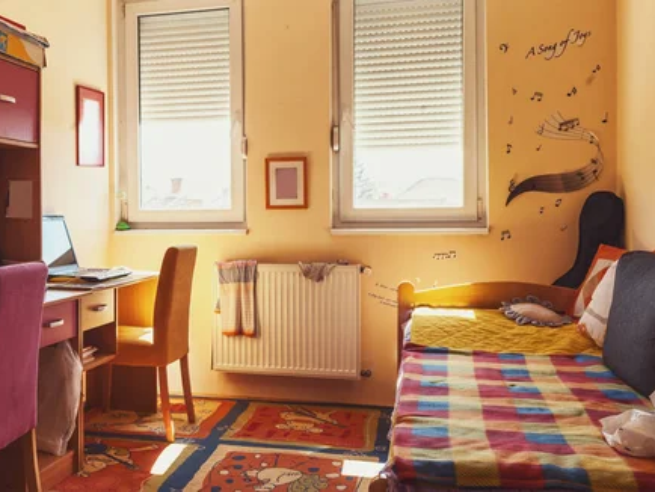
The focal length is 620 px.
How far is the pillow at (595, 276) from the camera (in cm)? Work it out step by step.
Opposite edges: (620, 247), (573, 315)
Actual size ≈ 37.2 cm
Size in pixels = √((620 − 573)² + (315 − 247)²) = 83 px
Depth = focal length × actual size ÷ size in pixels = 620 × 37.2 ÷ 83 = 277.9 cm
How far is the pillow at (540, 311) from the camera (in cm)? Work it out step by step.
Opposite edges: (502, 313), (572, 318)
Actual size ≈ 31.0 cm
Size in pixels = √((572 − 502)² + (318 − 313)²) = 70 px
Depth = focal length × actual size ÷ size in pixels = 620 × 31.0 ÷ 70 = 274.6 cm
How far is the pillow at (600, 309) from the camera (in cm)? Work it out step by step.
Opposite edges: (614, 261), (597, 345)
Actual size ≈ 33.4 cm
Size in pixels = √((614 − 597)² + (345 − 261)²) = 86 px
Depth = focal length × actual size ÷ size in pixels = 620 × 33.4 ÷ 86 = 240.8 cm
